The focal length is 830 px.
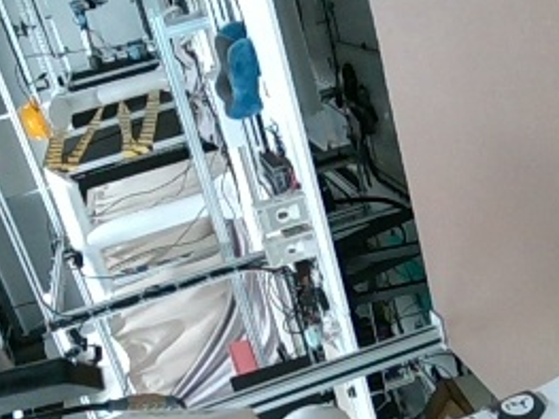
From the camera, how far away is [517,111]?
101.0cm

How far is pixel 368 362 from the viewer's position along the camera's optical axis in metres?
1.664

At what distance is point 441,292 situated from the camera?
158.6 centimetres

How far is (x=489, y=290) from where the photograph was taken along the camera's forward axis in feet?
4.228

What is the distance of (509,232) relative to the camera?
1.148 meters

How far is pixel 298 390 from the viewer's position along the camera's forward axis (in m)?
1.642

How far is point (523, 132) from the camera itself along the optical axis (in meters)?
1.010

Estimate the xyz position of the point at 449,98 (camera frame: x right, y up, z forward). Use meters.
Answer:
(0.254, 0.162, 1.241)

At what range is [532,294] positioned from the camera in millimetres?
1117

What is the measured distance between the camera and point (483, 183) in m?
1.193
